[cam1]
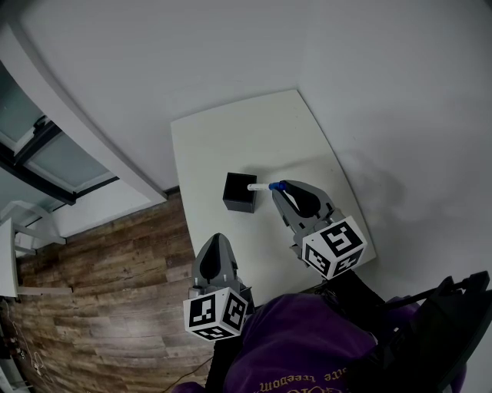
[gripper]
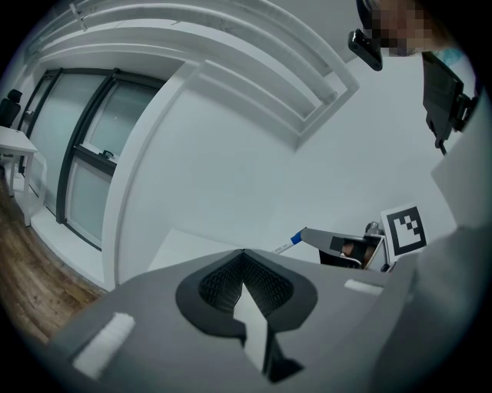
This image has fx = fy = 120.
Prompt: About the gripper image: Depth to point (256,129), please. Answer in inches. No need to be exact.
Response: 29

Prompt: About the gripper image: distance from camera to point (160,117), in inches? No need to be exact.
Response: 20

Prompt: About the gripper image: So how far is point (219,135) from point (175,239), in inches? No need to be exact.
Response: 25

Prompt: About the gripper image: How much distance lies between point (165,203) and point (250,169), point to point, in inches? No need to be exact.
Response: 22

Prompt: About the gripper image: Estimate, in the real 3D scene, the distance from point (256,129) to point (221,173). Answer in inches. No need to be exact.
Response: 15

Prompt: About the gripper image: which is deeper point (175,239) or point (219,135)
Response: point (219,135)

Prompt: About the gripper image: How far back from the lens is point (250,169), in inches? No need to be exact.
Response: 29

